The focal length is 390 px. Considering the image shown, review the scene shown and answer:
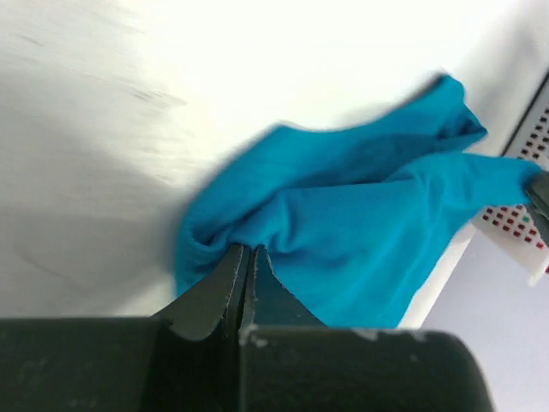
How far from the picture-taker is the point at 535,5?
0.325m

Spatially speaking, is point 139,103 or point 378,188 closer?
point 139,103

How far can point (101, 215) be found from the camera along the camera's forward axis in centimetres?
11.2

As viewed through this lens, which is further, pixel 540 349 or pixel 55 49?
pixel 540 349

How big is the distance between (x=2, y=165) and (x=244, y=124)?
0.251 feet

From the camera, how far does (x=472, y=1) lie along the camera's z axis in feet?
0.757

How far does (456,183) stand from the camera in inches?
9.04

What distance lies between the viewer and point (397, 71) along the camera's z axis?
0.204m

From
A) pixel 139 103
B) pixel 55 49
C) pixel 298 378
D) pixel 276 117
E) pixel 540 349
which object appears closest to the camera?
pixel 298 378

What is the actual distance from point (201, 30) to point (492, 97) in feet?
1.115

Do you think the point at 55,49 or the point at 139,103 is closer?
the point at 55,49

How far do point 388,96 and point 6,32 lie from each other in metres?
0.178

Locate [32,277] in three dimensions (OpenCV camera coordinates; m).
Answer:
(-0.068, 0.020, 0.105)

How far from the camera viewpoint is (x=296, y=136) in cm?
15.7

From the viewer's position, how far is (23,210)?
0.311ft

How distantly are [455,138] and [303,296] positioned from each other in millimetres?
157

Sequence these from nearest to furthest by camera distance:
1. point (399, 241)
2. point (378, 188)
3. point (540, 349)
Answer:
point (378, 188), point (399, 241), point (540, 349)

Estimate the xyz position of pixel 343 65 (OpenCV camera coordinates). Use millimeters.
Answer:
(30, -61, 167)

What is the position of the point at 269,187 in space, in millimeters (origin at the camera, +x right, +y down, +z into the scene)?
(-2, -7, 156)

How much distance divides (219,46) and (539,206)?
8.51 inches

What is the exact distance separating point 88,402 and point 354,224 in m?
0.164

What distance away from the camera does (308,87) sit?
0.156m

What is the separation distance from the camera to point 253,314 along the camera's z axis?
0.079 metres
